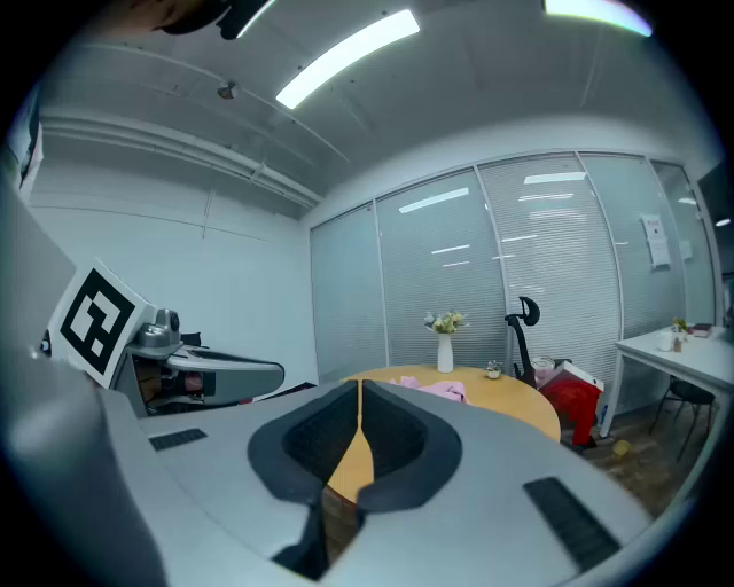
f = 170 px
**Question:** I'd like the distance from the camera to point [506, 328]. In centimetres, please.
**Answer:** 113.4 cm.

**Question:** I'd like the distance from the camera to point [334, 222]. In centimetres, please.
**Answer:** 216.9 cm.

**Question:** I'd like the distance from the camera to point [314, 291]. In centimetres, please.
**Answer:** 231.1 cm.

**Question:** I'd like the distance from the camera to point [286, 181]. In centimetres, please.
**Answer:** 177.2 cm.

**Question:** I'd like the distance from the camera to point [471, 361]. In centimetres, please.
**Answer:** 127.0 cm.

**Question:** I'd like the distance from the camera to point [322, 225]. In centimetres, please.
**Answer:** 229.0 cm.

